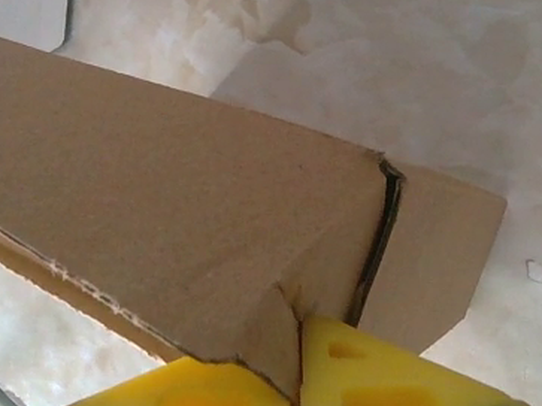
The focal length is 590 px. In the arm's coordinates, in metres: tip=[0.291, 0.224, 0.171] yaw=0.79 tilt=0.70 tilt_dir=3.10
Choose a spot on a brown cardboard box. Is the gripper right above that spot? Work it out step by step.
Brown cardboard box: at (197, 221)
Going straight down, the gripper lands at: (378, 301)
Gap right in the picture: about -0.008 m
Gap up in the picture: about 0.022 m
Picture right, in the arm's axes = (cos(yaw), sin(yaw)) = (cos(0.79), sin(0.79)) = (0.704, 0.710)
Picture up, in the arm's axes = (-sin(yaw), cos(yaw)) = (-0.710, 0.704)
Move = gap right * picture right + gap up * picture up = -0.008 * (0.704, 0.710) + 0.022 * (-0.710, 0.704) = (-0.021, 0.010) m
Goal = tip + move = (0.291, 0.224) + (-0.021, 0.010) = (0.270, 0.234) m
Length of the move = sqrt((-0.021)^2 + 0.010^2) = 0.023 m
Lined up (within 0.02 m)? 0.023 >= 0.02, so no
